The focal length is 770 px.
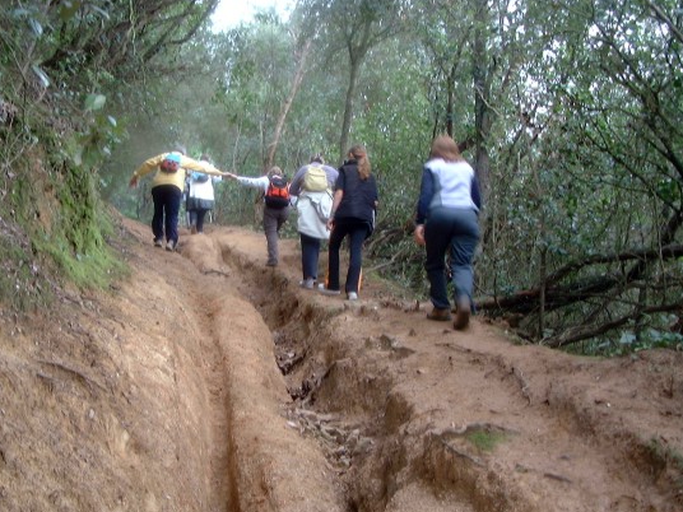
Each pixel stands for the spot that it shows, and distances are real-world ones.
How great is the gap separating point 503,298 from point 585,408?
4.52 m

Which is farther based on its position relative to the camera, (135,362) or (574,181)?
(574,181)

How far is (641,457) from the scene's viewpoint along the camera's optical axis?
4238mm

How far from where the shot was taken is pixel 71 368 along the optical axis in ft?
15.2

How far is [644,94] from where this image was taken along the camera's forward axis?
8.40 m

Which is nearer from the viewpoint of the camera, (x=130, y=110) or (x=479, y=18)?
(x=479, y=18)

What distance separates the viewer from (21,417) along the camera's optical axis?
153 inches

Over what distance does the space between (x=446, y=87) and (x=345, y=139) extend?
469cm

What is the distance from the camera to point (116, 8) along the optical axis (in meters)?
9.96

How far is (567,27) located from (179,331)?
5.84m

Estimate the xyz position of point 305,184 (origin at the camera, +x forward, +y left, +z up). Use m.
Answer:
(11.00, 0.52, 1.02)

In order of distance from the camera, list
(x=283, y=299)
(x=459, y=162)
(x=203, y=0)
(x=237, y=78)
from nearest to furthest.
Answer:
(x=459, y=162), (x=283, y=299), (x=203, y=0), (x=237, y=78)

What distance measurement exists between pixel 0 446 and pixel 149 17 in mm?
8584

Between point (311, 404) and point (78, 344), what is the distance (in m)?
2.84

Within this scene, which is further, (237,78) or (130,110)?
(237,78)

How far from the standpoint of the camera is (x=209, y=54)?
25052 millimetres

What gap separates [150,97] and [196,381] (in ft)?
33.5

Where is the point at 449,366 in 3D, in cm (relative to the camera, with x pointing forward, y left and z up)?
(648, -90, -92)

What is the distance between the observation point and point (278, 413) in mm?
6713

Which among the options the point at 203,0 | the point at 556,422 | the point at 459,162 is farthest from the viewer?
the point at 203,0

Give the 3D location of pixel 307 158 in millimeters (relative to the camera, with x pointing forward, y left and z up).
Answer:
(30152, 1313, 3791)

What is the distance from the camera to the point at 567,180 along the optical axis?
375 inches

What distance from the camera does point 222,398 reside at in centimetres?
695
